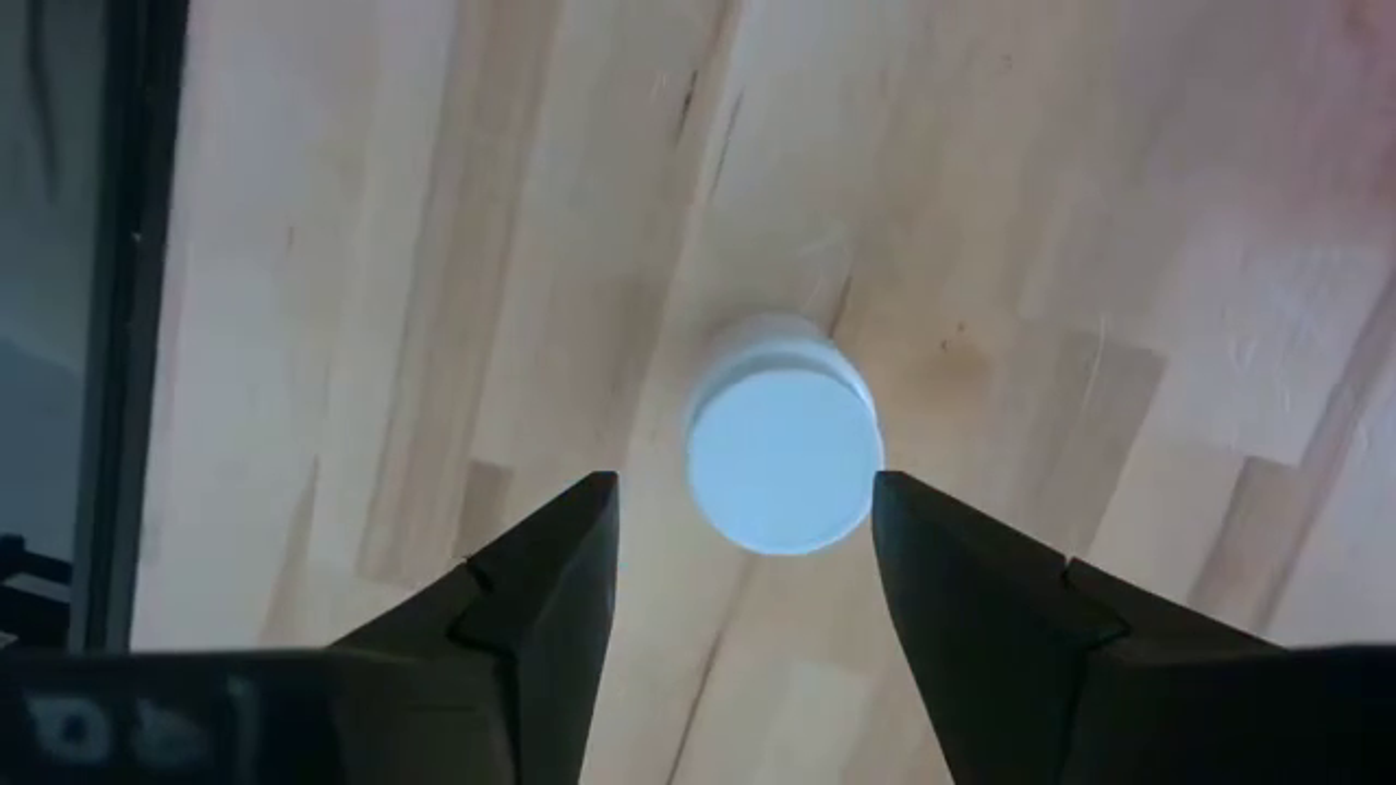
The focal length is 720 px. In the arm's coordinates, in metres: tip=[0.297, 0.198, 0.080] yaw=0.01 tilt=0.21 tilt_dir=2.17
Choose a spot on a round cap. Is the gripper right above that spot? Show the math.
Round cap: pixel (781, 432)
Spot straight below the gripper: (764, 478)
Error right in the picture ≈ 0.002 m
Error up in the picture ≈ 0.009 m
Picture right, in the arm's axes = (cos(yaw), sin(yaw)) = (cos(0.01), sin(0.01)) = (1.000, 0.010)
Picture up, in the arm's axes = (-sin(yaw), cos(yaw)) = (-0.010, 1.000)
Move = error right × picture right + error up × picture up = 0.002 × (1.000, 0.010) + 0.009 × (-0.010, 1.000) = (0.002, 0.009) m
Target = tip + move = (0.297, 0.198) + (0.002, 0.009) = (0.299, 0.207) m
Length of the move = √(0.002² + 0.009²) = 0.009 m
Lined up (within 0.02 m)? 0.009 < 0.02, so yes
